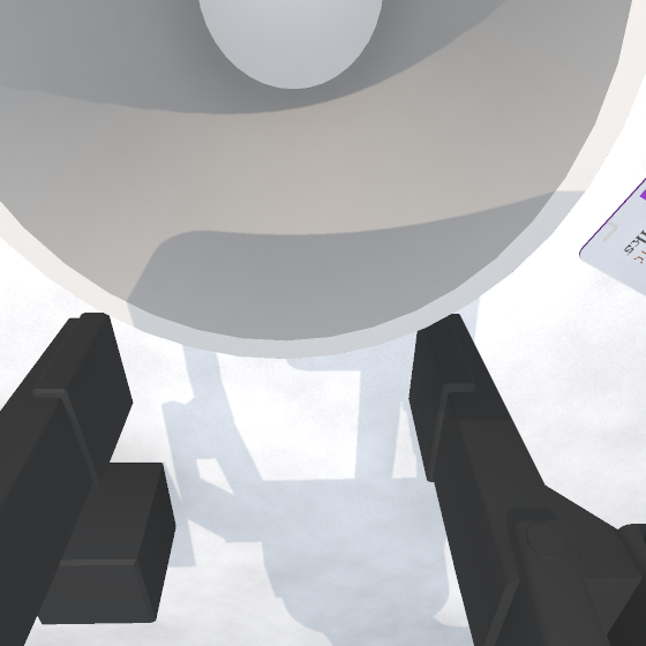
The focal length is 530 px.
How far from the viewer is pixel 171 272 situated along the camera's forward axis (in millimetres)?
70

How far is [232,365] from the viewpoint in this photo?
0.192 metres

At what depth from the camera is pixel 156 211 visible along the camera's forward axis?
77mm

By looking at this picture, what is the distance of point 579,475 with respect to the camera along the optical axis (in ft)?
0.772

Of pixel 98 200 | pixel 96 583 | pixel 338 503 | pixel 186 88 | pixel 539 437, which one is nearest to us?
pixel 98 200

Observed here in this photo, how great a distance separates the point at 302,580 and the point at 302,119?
24.3 centimetres

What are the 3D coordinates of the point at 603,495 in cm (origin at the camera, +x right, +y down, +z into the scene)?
(13.0, 8.0, 24.4)

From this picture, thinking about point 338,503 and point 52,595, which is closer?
point 52,595

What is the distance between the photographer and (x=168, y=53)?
0.102 meters

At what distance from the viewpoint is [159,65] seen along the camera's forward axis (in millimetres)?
97

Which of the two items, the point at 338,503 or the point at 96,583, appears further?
the point at 338,503

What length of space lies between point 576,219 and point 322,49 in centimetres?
9.1

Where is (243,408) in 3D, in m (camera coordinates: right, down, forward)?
(-0.031, 0.033, 0.205)

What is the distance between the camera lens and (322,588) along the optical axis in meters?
0.285

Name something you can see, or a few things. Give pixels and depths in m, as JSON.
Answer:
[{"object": "cup", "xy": [301, 156], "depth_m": 0.105}, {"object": "block", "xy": [115, 551], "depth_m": 0.187}]

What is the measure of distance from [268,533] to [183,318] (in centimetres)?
21.4

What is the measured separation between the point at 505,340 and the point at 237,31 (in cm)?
13.1

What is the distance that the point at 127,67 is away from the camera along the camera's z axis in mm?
86
